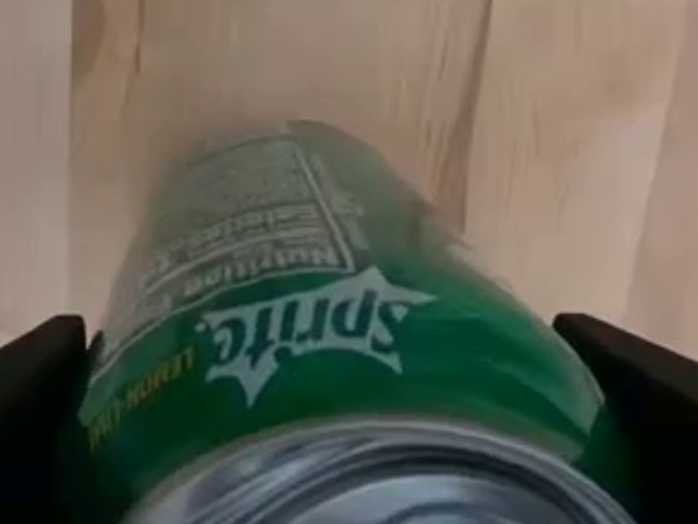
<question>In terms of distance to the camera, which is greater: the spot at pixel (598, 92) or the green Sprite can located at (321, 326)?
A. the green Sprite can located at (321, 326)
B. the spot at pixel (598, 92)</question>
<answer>B</answer>
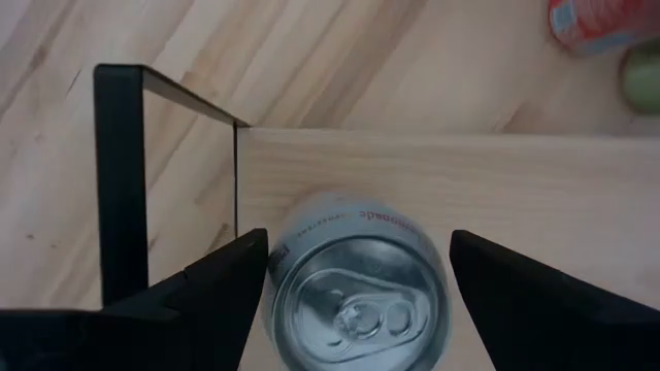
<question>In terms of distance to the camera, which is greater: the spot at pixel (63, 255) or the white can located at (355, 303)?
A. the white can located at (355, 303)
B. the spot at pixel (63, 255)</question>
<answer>B</answer>
